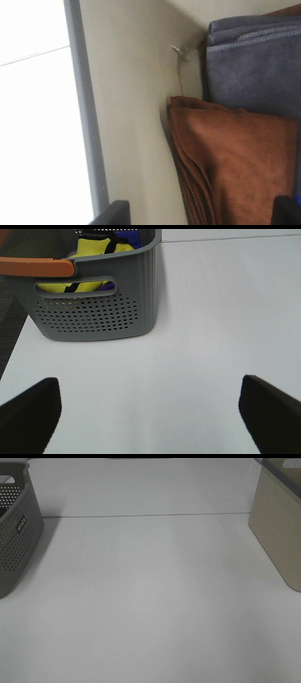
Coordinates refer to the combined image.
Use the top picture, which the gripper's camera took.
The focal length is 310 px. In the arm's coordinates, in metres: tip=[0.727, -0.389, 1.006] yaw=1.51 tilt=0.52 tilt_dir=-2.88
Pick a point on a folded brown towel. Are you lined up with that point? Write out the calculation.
Folded brown towel: at (238, 185)
Spot straight below the gripper: (228, 197)
Error right in the picture ≈ 0.010 m
Error up in the picture ≈ 0.011 m
Picture right, in the arm's axes = (cos(yaw), sin(yaw)) = (cos(1.51), sin(1.51)) = (0.061, 0.998)
Picture up, in the arm's axes = (-sin(yaw), cos(yaw)) = (-0.998, 0.061)
Move = error right × picture right + error up × picture up = 0.010 × (0.061, 0.998) + 0.011 × (-0.998, 0.061) = (-0.010, 0.011) m
Goal = tip + move = (0.727, -0.389) + (-0.010, 0.011) = (0.717, -0.378) m
Length of the move = √((-0.010)² + 0.011²) = 0.015 m
Lined up (within 0.02 m)? 0.015 < 0.02, so yes
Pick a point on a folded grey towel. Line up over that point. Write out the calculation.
Folded grey towel: at (292, 82)
Spot straight below the gripper: (228, 197)
Error right in the picture ≈ 0.065 m
Error up in the picture ≈ 0.116 m
Picture right, in the arm's axes = (cos(yaw), sin(yaw)) = (cos(1.51), sin(1.51)) = (0.061, 0.998)
Picture up, in the arm's axes = (-sin(yaw), cos(yaw)) = (-0.998, 0.061)
Move = error right × picture right + error up × picture up = 0.065 × (0.061, 0.998) + 0.116 × (-0.998, 0.061) = (-0.112, 0.072) m
Goal = tip + move = (0.727, -0.389) + (-0.112, 0.072) = (0.615, -0.317) m
Length of the move = √((-0.112)² + 0.072²) = 0.133 m
Lined up before the move (within 0.02 m)? 0.133 ≥ 0.02, so no
